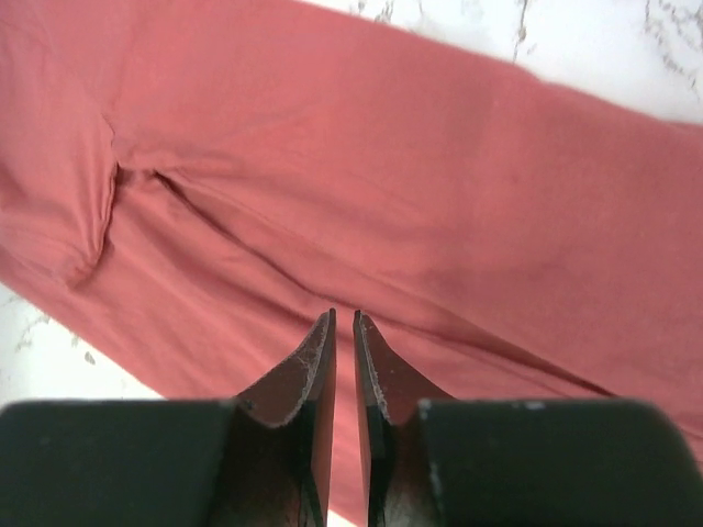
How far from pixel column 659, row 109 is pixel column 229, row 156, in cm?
21.8 cm
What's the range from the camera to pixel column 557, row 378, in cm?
20.4 cm
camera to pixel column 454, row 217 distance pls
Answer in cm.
21.6 cm
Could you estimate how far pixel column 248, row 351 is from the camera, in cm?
24.9 cm
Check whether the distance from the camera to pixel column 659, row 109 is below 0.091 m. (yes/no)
no
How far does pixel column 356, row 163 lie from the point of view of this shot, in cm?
23.1 cm
